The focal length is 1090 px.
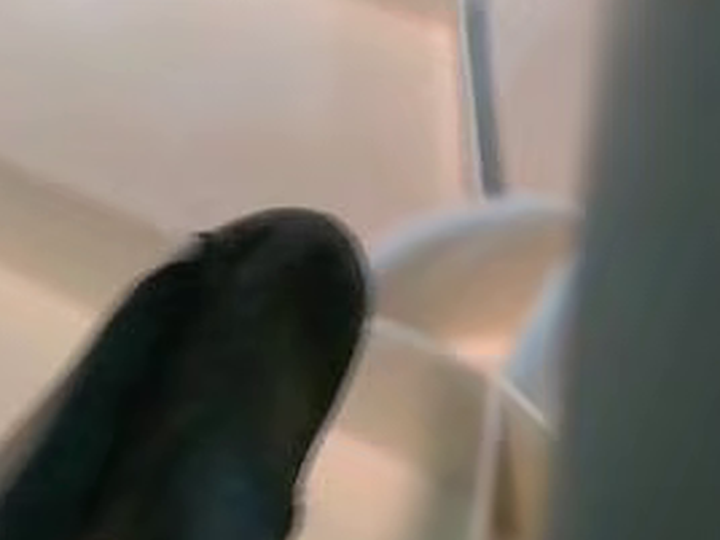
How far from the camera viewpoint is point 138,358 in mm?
76

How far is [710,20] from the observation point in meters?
0.069

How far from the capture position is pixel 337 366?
0.093 metres

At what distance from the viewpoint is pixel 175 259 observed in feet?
0.299

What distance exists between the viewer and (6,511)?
6.7cm
